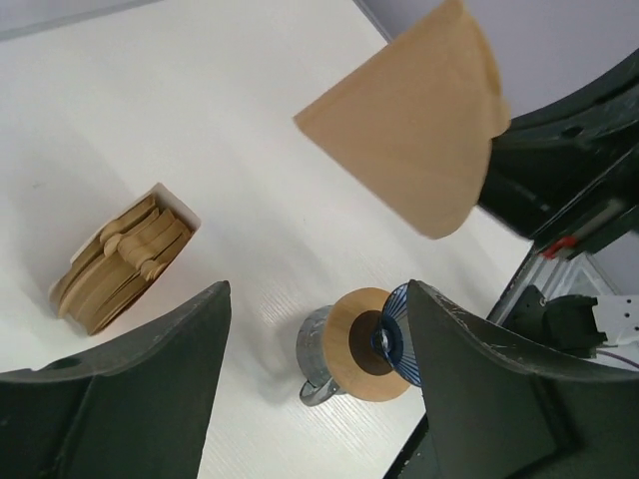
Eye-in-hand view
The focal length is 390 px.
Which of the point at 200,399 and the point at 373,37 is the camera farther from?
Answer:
point at 373,37
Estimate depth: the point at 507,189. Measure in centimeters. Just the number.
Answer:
21.2
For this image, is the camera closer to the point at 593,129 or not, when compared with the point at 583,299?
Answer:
yes
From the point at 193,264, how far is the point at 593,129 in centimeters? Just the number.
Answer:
40.9
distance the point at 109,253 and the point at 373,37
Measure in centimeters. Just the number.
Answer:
64.4
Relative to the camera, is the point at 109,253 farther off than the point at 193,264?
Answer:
no
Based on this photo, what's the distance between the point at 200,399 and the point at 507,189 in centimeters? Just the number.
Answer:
18.5
